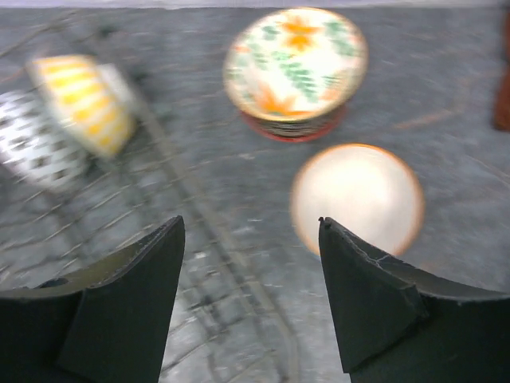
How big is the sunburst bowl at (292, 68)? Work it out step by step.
Real size ≈ 12.6 cm
Edge pixels: (247, 113), (344, 16)
Apparent size = √((344 - 247)² + (113 - 16)²) = 137 px
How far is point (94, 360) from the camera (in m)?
0.068
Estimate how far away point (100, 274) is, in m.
0.082
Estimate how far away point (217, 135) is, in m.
0.385
